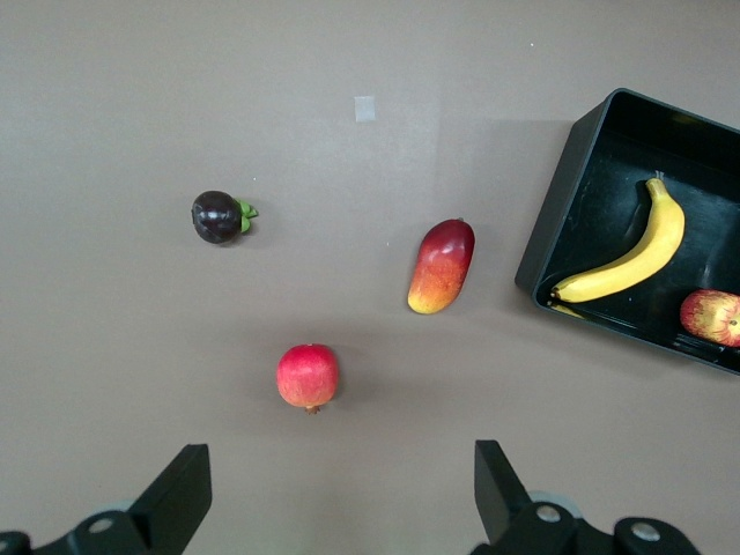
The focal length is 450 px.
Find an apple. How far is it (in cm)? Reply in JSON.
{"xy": [710, 311], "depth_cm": 52.7}
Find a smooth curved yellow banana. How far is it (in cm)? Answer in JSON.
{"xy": [661, 239], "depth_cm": 53.6}
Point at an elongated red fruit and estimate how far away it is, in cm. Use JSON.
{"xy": [445, 251], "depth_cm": 52.1}
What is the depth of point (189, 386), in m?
0.607
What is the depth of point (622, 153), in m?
0.555
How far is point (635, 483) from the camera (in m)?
0.626
